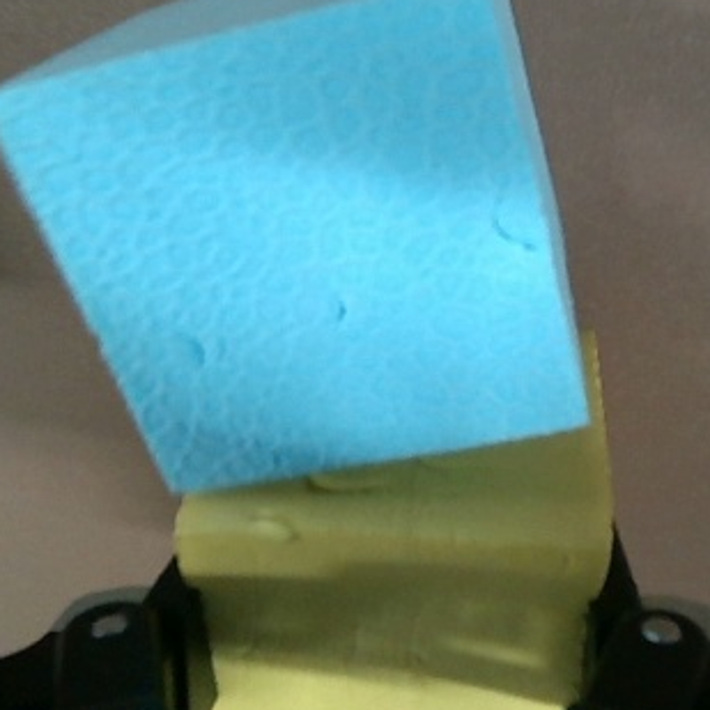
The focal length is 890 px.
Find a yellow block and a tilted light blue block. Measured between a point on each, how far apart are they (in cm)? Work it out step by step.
Yellow block: at (389, 593), depth ≈ 12.6 cm
Tilted light blue block: at (297, 230), depth ≈ 10.6 cm
Gap across the image ≈ 5.2 cm
Depth gap = 12.6 - 10.6 = 2.0 cm
Distance = sqrt(gap across the image^2 + depth gap^2) = sqrt(5.2^2 + 2.0^2) = 5.6 cm
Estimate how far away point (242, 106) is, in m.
0.100
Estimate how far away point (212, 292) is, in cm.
10.9
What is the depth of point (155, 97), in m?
0.099
